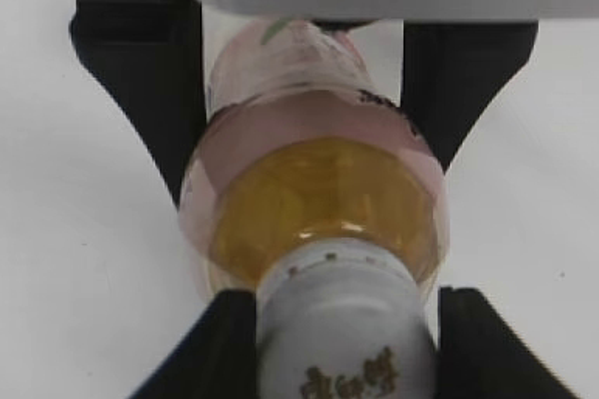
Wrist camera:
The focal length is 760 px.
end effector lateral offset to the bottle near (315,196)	6 mm left
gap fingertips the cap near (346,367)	9 mm
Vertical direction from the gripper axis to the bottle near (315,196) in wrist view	up
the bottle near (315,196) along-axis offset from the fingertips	20 mm
